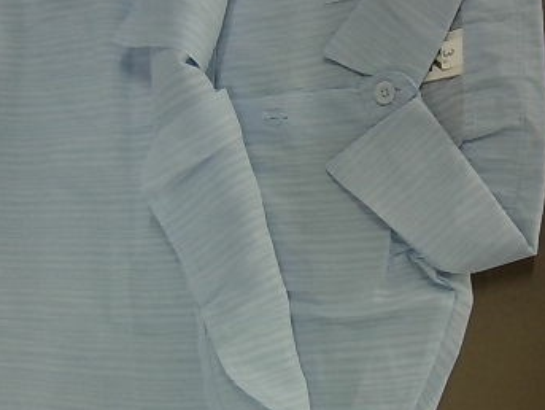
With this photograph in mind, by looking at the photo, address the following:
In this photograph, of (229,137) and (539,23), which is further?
(229,137)

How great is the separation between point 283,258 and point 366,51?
0.411 feet

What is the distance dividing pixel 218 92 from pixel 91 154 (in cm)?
10.5

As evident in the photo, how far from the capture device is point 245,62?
1.483ft

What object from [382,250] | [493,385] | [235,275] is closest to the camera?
[493,385]

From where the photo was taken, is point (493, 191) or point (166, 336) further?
point (166, 336)

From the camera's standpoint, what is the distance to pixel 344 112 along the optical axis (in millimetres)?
420

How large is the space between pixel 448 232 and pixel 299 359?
10.9 centimetres

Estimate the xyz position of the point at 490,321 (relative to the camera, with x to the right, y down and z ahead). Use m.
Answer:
(0.111, 0.059, 0.369)

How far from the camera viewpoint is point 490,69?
38.8 centimetres

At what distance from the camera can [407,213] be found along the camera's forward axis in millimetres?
393

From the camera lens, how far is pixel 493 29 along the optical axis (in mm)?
389

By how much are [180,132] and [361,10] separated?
126mm

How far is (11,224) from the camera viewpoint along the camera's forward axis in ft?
1.66

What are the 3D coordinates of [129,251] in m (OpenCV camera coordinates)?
(-0.090, 0.030, 0.464)

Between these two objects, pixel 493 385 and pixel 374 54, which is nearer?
pixel 493 385

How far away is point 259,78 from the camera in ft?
1.46

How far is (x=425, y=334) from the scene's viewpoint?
0.38 metres

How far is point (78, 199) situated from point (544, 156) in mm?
288

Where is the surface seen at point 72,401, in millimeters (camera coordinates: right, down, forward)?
(-128, 125, 461)

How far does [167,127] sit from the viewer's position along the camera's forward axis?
44.7cm

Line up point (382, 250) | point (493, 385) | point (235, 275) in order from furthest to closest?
point (235, 275)
point (382, 250)
point (493, 385)

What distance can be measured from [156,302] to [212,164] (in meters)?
0.09
